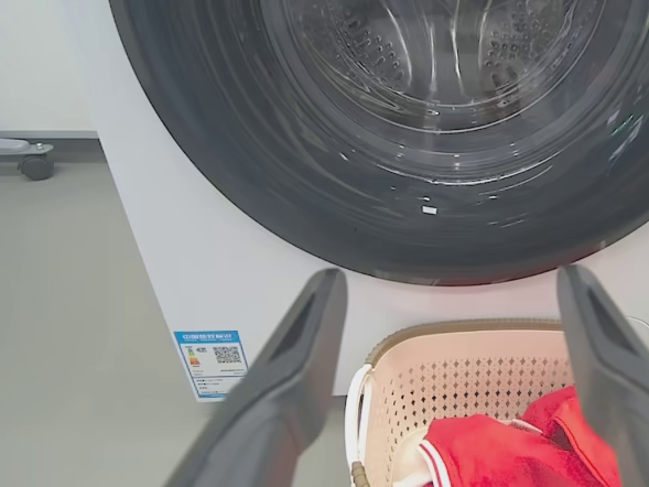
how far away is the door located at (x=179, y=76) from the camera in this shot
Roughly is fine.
38 centimetres
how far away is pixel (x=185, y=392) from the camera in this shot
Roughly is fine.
67 centimetres
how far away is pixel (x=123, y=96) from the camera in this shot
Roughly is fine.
43 centimetres
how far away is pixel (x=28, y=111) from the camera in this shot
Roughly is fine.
106 centimetres
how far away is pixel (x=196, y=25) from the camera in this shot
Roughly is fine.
37 centimetres
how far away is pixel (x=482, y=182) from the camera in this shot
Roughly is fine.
43 centimetres
